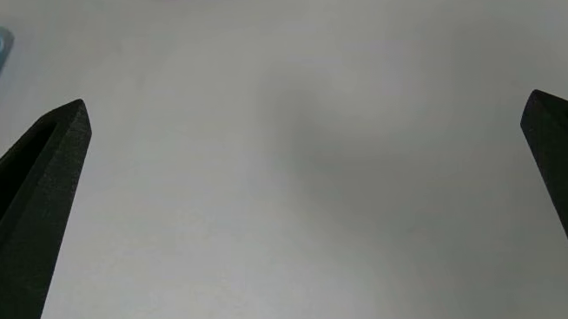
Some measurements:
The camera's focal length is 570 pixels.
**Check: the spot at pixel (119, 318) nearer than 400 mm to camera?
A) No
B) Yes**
B

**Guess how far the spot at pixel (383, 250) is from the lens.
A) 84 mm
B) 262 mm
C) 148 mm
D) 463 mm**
B

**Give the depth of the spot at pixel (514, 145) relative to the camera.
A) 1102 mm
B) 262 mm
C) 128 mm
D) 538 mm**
B

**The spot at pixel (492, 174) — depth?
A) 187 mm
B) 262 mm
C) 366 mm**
B

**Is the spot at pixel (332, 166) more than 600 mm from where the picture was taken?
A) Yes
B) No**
B

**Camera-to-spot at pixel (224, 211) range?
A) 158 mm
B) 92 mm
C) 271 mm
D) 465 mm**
C

